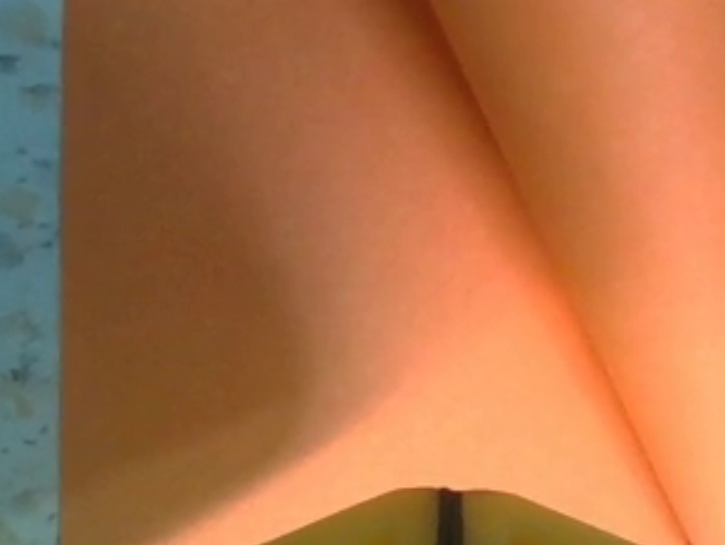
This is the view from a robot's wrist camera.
Taking 200 millimetres as the threshold, is the spot at (679,300) beyond it from the camera? True or false? -> false
Range to the spot at (582,481)? No need to be exact. Spell it out. -> one hundred thirty-three millimetres
Estimate depth: the spot at (656,521). No need to be exact. Spell it out. -> one hundred forty-eight millimetres
Work out how far the spot at (679,300) is from the spot at (656,521). No need to be exact. Spell it out. -> fifty-eight millimetres
Would you say the spot at (652,100) sits under 40 millimetres away from the camera? True or false? -> false
Find the distance between the spot at (30,179) and the camera. No need to be exact. Spell it out. -> seventy-seven millimetres
Give me the depth of the spot at (570,271). No need to be exact. Spell it out. -> one hundred five millimetres
